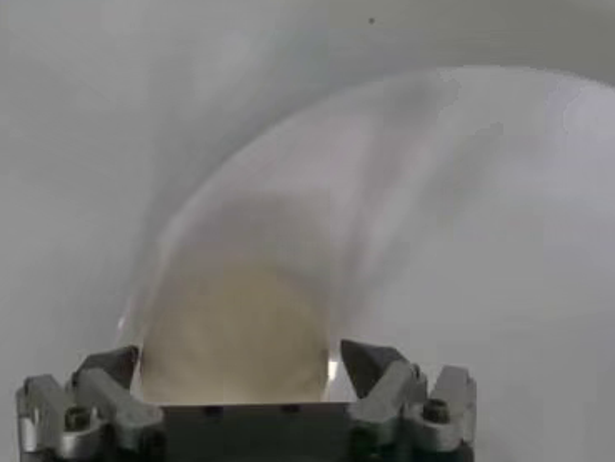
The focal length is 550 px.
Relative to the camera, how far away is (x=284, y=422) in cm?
15.9

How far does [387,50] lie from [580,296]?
0.463ft

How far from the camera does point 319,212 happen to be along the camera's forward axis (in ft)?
0.81

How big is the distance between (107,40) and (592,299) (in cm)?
25.5

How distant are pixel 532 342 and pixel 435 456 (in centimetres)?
12.6

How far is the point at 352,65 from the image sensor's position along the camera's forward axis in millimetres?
267

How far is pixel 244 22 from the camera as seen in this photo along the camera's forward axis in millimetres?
265

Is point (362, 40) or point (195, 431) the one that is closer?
point (195, 431)

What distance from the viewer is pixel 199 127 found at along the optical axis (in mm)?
261

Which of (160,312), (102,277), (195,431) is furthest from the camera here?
(102,277)

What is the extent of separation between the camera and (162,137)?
0.26 metres

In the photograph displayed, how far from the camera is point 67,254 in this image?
25.4 centimetres

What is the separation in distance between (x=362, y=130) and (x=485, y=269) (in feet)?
0.28

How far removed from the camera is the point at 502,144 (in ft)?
0.82

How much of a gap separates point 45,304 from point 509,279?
21.7cm

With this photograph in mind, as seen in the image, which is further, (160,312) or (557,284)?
(557,284)

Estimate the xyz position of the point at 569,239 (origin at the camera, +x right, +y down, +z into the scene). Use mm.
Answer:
(114, 4, 260)

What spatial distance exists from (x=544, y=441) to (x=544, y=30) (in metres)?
0.19

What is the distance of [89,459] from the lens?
13.8 cm

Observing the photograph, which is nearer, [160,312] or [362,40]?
[160,312]

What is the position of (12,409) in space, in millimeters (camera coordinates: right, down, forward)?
(-144, 87, 249)

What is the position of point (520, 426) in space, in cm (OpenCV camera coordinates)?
(9.5, 8.8, 26.1)

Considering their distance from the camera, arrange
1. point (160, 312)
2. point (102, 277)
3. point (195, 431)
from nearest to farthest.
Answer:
point (195, 431)
point (160, 312)
point (102, 277)
